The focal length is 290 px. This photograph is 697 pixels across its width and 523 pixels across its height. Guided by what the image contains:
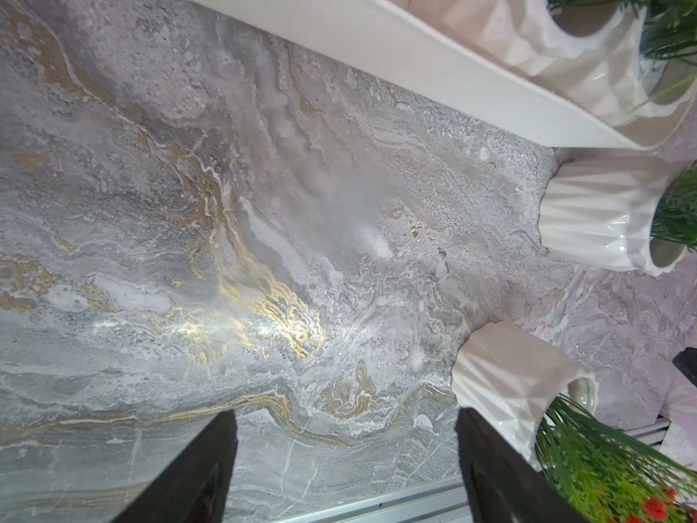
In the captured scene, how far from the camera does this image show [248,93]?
163 millimetres

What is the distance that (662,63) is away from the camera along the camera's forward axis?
0.194 metres

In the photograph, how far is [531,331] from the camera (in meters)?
0.322

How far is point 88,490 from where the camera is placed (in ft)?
0.594

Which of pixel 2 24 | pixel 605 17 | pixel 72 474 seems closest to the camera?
pixel 2 24

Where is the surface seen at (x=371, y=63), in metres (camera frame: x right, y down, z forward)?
(0.012, -0.102, 0.159)

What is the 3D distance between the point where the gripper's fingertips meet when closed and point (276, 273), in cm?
11.7

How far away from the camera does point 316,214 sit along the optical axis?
0.195 m

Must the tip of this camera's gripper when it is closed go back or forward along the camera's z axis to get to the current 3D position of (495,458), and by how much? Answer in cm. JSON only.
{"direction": "back", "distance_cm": 2.3}

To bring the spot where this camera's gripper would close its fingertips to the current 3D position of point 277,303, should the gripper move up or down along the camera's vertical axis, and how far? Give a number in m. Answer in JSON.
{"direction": "up", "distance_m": 0.023}

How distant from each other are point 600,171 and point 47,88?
1.200 feet

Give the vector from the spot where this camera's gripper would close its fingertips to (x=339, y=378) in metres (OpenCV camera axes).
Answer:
(-0.008, 0.038, 0.140)

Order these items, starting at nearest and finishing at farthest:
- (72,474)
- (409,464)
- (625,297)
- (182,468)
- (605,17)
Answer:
(182,468)
(605,17)
(72,474)
(409,464)
(625,297)

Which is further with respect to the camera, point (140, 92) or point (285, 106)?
point (285, 106)

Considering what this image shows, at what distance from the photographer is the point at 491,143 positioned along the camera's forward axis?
9.40 inches

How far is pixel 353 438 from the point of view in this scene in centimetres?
25.7

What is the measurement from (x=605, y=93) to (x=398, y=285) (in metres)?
0.173

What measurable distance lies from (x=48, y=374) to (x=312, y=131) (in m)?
0.193

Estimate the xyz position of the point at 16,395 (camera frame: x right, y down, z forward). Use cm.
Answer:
(-17.5, 6.6, 15.5)

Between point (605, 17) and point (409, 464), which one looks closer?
point (605, 17)

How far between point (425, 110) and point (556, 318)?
0.275m

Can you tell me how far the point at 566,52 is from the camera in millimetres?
142

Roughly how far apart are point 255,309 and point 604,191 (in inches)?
11.12

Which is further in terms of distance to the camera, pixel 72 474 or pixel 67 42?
pixel 72 474

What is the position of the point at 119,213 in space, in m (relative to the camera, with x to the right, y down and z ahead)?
(-0.120, -0.024, 0.153)

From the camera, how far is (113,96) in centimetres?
14.1

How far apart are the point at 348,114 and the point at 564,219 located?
0.212 metres
